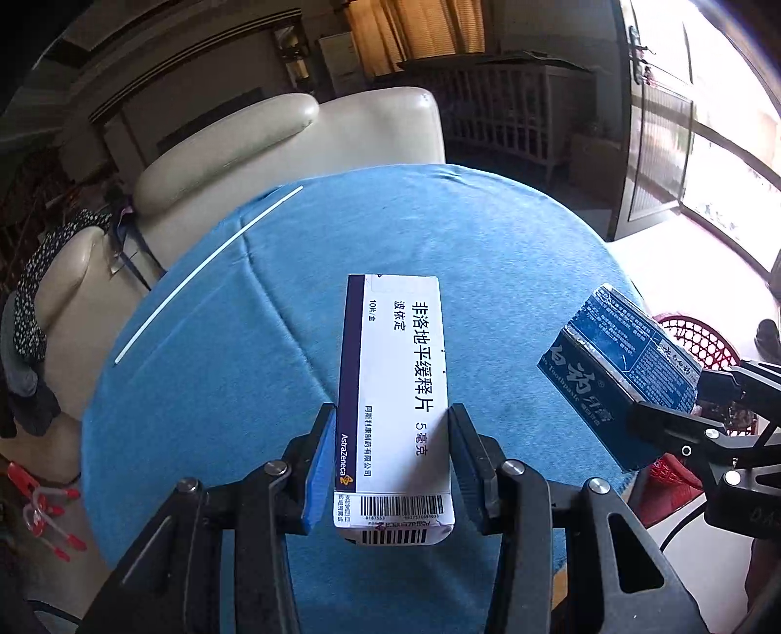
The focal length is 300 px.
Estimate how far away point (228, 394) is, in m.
0.275
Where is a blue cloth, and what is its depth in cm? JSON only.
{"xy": [232, 373], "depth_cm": 29.5}
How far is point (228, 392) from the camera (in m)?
0.278
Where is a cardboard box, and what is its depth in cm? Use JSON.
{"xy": [391, 487], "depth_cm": 9.9}
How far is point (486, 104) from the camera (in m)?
1.494
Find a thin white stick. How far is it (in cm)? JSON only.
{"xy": [299, 188], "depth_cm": 63.3}
